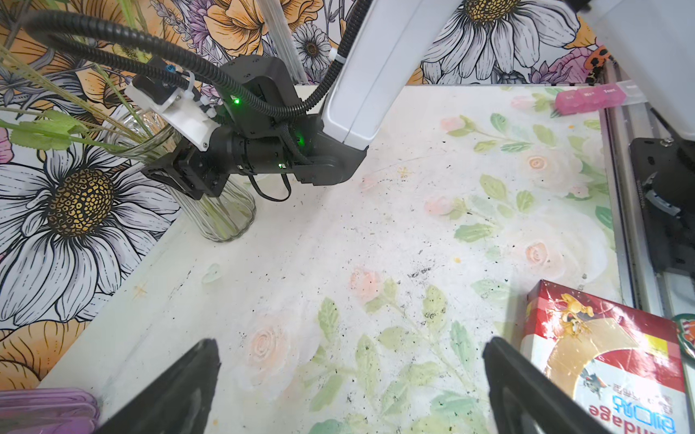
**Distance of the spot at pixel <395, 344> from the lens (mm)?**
333 millimetres

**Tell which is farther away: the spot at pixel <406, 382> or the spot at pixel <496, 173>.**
the spot at pixel <496, 173>

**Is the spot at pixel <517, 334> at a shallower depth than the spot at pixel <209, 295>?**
yep

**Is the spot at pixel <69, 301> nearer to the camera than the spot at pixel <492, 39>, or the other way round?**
the spot at pixel <69, 301>

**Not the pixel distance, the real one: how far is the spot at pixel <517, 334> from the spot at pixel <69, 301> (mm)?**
659 millimetres

